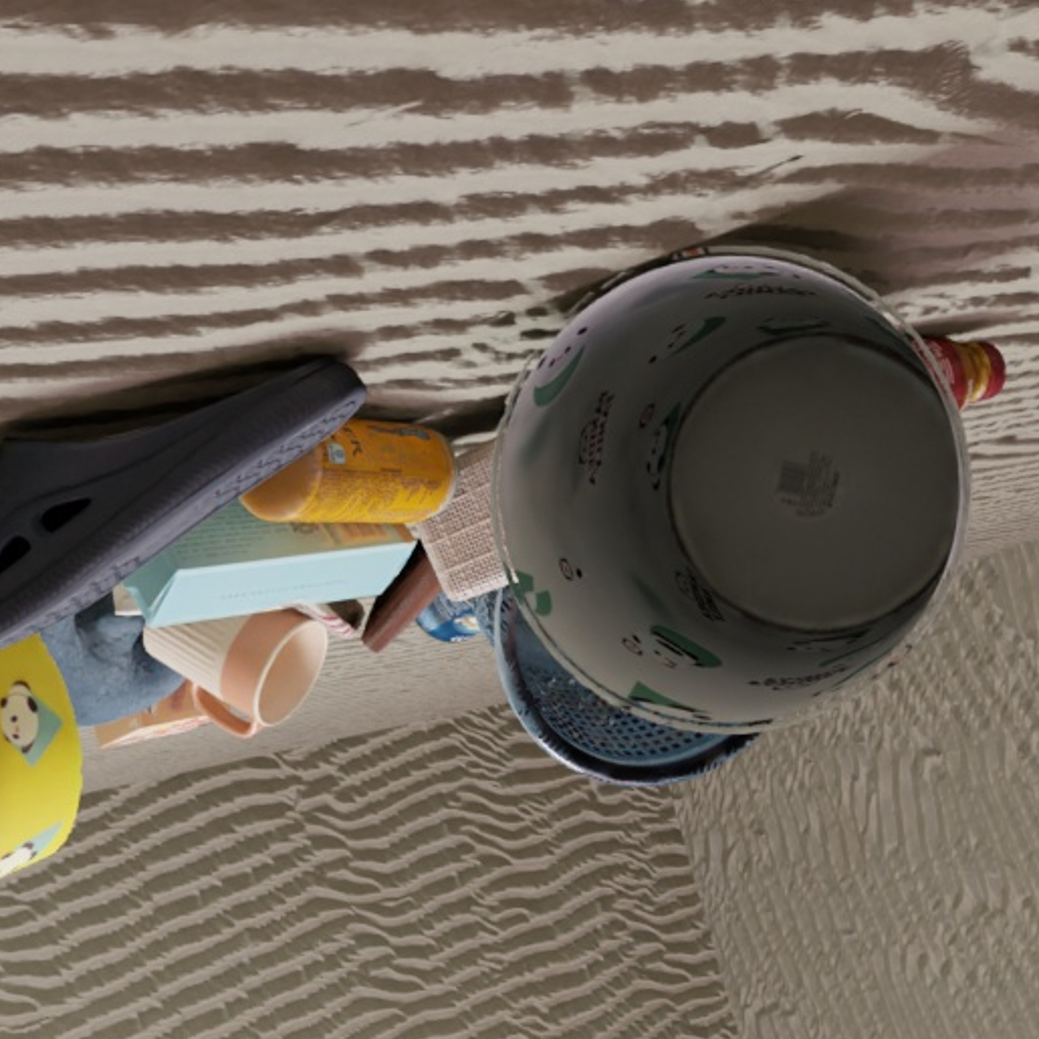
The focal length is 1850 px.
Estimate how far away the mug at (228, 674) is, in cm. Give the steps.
Opposite edges: (149, 653), (326, 628)
Real size ≈ 12.8 cm
Size in pixels = √((326 − 149)² + (653 − 628)²) = 179 px
Depth = focal length × real size / size in pixels = 1850 × 12.8 / 179 = 132.3 cm
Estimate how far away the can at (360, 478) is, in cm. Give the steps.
Opposite edges: (243, 495), (450, 493)
Real size ≈ 11.4 cm
Size in pixels = √((450 − 243)² + (495 − 493)²) = 207 px
Depth = focal length × real size / size in pixels = 1850 × 11.4 / 207 = 101.9 cm
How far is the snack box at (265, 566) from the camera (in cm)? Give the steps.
Opposite edges: (118, 589), (413, 551)
Real size ≈ 17.0 cm
Size in pixels = √((413 − 118)² + (589 − 551)²) = 297 px
Depth = focal length × real size / size in pixels = 1850 × 17.0 / 297 = 105.9 cm
